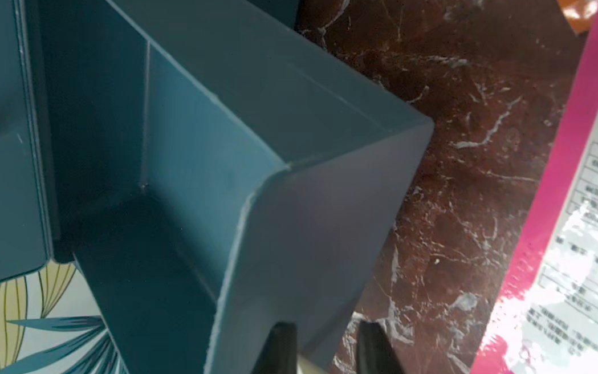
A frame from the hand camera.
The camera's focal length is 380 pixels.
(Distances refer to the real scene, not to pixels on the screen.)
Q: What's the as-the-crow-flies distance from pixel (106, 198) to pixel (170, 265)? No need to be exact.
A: 7 cm.
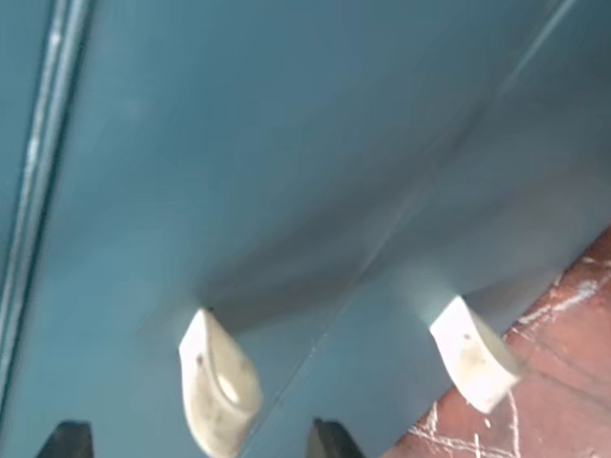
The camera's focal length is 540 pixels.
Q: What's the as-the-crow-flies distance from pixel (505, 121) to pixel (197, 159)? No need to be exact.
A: 6 cm.
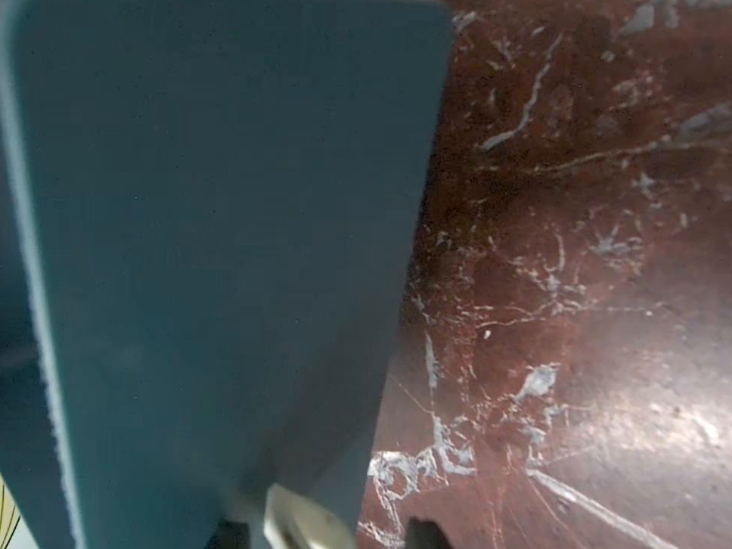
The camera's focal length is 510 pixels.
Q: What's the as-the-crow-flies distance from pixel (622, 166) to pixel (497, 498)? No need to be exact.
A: 12 cm.
